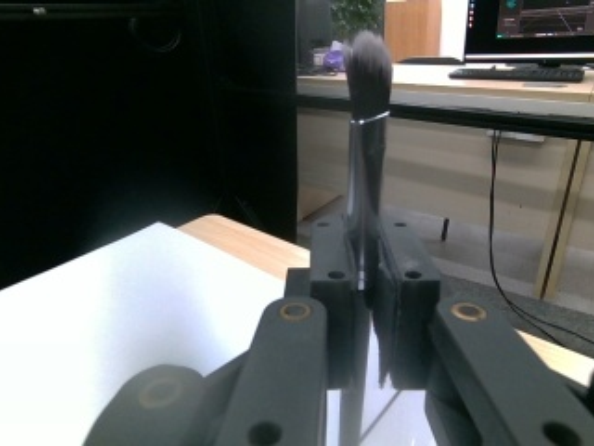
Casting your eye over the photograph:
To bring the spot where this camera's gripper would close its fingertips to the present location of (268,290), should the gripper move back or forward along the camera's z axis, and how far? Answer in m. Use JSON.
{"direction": "forward", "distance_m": 0.380}

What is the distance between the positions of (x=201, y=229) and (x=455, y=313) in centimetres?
65.9

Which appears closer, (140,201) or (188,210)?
(140,201)

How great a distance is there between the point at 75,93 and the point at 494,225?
1388 millimetres

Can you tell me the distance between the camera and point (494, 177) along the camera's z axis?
1.344 metres

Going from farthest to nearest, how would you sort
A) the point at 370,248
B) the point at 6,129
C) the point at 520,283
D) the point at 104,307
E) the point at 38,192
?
1. the point at 520,283
2. the point at 38,192
3. the point at 6,129
4. the point at 104,307
5. the point at 370,248

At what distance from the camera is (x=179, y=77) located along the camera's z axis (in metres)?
1.315

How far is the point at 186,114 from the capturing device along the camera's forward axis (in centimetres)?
136.3

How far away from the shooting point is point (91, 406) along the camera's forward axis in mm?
362

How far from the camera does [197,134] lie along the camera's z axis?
141.0cm

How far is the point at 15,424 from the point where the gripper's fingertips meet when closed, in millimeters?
384

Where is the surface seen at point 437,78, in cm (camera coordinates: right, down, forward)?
(52.1, -53.4, 145.9)

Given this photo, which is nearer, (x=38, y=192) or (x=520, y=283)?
(x=38, y=192)

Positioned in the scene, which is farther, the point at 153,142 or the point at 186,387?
the point at 153,142

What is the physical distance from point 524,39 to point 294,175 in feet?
3.254

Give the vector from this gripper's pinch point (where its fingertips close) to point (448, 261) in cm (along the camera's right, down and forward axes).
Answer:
(64.8, 16.1, 161.5)

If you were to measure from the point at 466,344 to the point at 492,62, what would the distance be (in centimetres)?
177.6

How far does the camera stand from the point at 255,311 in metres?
0.458

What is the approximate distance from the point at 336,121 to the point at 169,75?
2.264 feet

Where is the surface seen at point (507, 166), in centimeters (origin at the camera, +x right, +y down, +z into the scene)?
(71.2, -19.1, 131.1)

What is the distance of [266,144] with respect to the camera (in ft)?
4.693

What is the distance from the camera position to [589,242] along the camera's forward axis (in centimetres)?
125.6

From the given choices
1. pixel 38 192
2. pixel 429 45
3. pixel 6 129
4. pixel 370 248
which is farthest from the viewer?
pixel 429 45

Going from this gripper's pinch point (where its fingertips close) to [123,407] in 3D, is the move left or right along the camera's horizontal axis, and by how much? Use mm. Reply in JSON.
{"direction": "left", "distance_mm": 39}

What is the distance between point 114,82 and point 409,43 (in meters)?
3.788

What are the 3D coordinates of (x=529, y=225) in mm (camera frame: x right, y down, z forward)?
(813, 10, 1349)

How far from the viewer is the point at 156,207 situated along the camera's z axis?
131.7 centimetres
